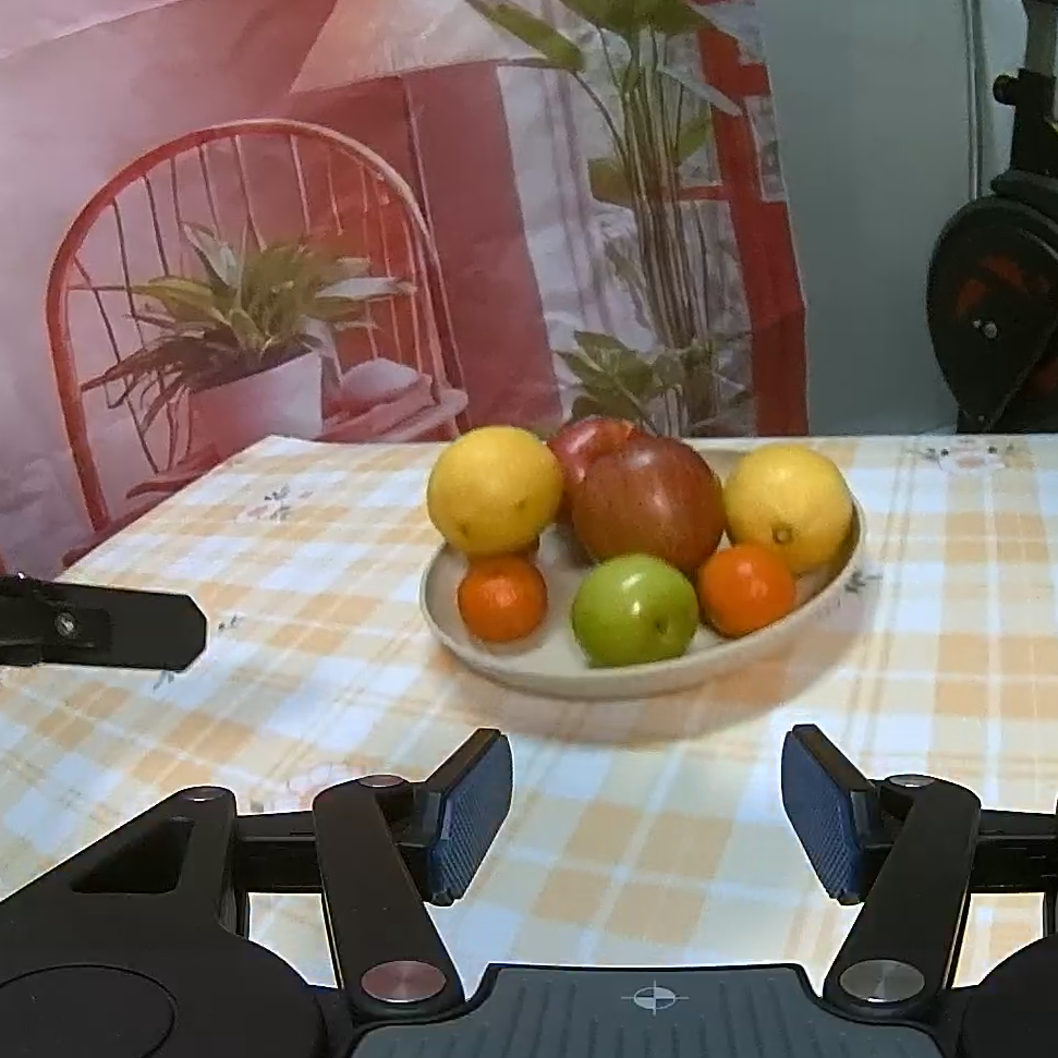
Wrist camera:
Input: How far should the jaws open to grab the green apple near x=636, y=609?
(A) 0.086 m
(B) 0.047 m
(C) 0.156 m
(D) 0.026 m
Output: B
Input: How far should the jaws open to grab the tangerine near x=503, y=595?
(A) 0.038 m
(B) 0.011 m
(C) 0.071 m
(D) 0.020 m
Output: A
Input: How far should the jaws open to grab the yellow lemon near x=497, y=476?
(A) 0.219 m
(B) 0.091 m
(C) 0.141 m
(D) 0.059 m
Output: D
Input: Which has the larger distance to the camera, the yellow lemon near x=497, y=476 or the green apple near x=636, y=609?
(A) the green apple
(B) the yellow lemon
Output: B
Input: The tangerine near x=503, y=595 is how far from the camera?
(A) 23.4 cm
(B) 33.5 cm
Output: B
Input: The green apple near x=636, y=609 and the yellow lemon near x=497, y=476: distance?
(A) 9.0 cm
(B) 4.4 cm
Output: A
